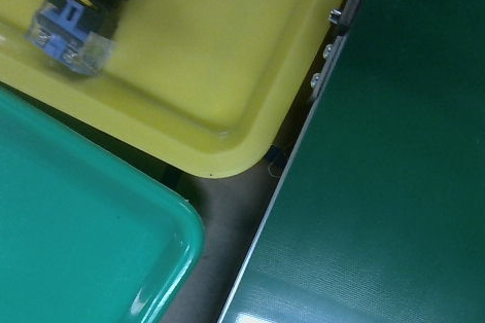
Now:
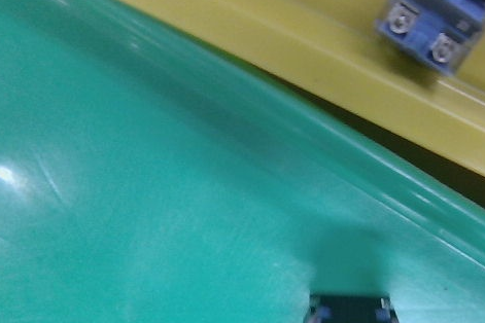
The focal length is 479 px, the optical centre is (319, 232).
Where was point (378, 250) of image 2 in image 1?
[69, 192]
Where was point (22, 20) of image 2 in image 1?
out of view
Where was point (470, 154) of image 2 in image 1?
[97, 121]
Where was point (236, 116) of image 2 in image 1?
out of view
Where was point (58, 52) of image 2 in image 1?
out of view
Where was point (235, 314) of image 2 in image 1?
out of view
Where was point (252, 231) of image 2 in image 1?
out of view
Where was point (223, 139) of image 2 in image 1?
out of view
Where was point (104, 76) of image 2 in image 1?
out of view
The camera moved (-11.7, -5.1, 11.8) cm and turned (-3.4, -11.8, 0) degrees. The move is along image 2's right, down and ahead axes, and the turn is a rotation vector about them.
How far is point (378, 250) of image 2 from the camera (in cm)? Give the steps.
In image 1: (69, 192)
Lens distortion: small
Without the rotation = (69, 192) rotated by (3.4, 11.8, 0) degrees = (183, 167)
Disparity in x = 183 − 378 = -195 px
Pixels from centre = 183 − 319 = -136 px
Depth = (focal length × move right − pixels from centre × move ahead) / disparity = (479 × (-11.7) − (-136) × 11.8) / (-195) = (-5604.3 − (-1604.8)) / (-195) = -3999.5 / (-195) = 20.5 cm
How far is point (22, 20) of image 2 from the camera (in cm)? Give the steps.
In image 1: out of view, so can't triangulate
Depth by eye ≈ 19.1 cm
